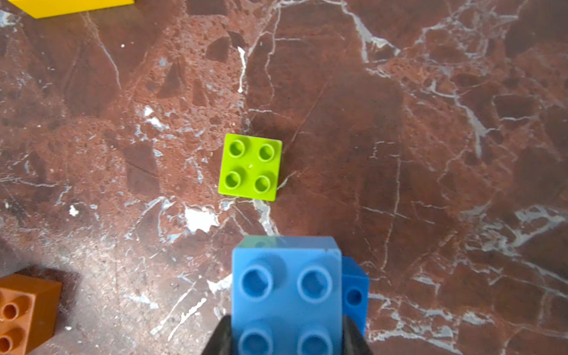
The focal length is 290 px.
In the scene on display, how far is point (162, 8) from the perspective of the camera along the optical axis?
17.9cm

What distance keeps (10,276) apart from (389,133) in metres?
0.242

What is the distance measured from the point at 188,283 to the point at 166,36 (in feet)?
0.474

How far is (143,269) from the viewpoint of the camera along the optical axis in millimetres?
178

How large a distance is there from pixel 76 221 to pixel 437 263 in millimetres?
223

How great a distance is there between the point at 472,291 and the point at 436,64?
131 millimetres

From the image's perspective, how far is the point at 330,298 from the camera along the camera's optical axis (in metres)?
0.082

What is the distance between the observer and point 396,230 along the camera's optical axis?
17.7 centimetres

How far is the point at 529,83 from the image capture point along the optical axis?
0.178 metres

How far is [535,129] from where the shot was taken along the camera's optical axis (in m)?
0.177

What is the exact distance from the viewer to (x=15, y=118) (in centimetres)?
17.9

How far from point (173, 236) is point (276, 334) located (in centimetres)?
11.7

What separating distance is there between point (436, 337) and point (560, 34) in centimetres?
19.3

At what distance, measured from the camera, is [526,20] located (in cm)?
17.8

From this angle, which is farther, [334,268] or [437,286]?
[437,286]

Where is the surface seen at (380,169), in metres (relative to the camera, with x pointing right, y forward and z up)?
(0.059, 0.178, 0.005)

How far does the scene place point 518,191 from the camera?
17.7cm

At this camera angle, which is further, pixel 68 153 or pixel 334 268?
pixel 68 153

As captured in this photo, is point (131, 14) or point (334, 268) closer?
point (334, 268)

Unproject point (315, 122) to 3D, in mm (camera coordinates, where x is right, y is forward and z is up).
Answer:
(19, 178, 32)

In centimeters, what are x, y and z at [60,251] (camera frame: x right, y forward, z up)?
(-13.7, 17.8, -4.2)
